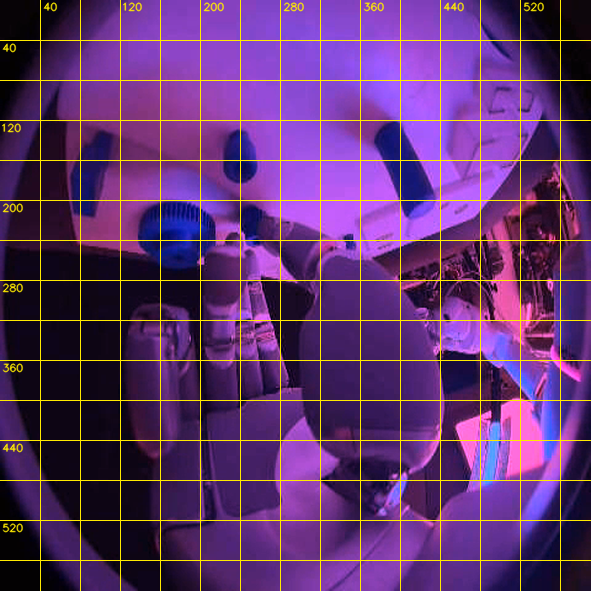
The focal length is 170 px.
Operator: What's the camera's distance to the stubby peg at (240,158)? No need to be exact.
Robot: approximately 2in
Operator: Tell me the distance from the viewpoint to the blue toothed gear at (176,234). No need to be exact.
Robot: approximately 4in
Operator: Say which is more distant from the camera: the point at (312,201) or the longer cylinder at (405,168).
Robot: the point at (312,201)
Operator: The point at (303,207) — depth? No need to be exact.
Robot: approximately 5in
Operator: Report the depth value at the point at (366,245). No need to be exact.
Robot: approximately 9in
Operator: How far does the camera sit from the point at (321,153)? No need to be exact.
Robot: approximately 3in
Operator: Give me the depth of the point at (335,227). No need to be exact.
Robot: approximately 6in
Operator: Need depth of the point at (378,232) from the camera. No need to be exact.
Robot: approximately 7in
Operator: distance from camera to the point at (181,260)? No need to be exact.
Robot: approximately 5in
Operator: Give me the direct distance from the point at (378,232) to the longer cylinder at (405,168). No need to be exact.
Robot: approximately 5in
